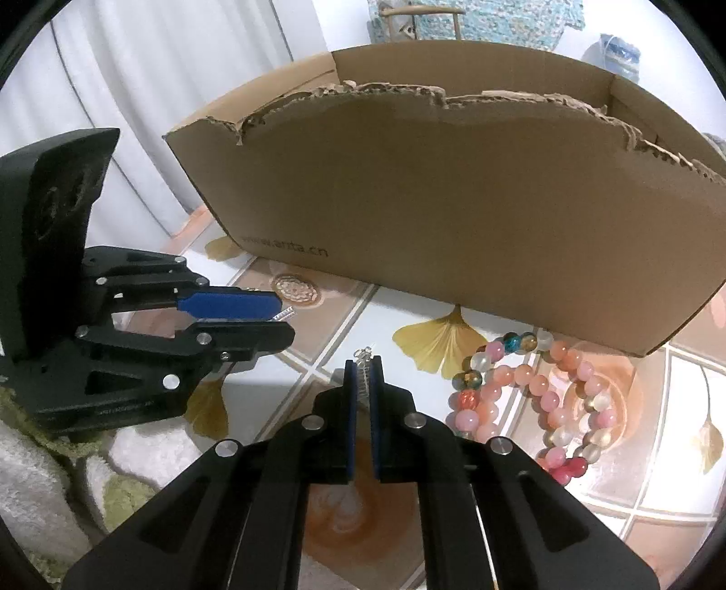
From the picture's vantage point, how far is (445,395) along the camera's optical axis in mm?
117

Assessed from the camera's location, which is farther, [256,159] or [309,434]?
[256,159]

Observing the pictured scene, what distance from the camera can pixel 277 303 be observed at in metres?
0.160

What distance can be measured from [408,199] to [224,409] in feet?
0.458

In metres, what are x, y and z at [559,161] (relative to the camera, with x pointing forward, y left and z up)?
(0.056, -0.055, 0.038)

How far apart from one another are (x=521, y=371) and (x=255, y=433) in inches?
5.19

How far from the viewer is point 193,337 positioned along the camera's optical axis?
105 millimetres

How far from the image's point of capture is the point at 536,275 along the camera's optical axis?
96 millimetres

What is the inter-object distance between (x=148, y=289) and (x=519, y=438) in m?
0.197

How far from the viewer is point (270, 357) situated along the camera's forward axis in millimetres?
148

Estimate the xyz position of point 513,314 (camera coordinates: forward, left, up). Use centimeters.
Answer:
(12.4, -7.7, -0.7)

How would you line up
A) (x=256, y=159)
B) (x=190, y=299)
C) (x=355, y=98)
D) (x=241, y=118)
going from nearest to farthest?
1. (x=355, y=98)
2. (x=256, y=159)
3. (x=190, y=299)
4. (x=241, y=118)

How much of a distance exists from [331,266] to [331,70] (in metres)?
0.234

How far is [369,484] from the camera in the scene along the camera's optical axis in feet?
0.331

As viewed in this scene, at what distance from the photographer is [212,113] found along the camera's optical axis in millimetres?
138

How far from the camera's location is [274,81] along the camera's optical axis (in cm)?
17.0

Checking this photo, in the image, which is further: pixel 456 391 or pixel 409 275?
pixel 409 275
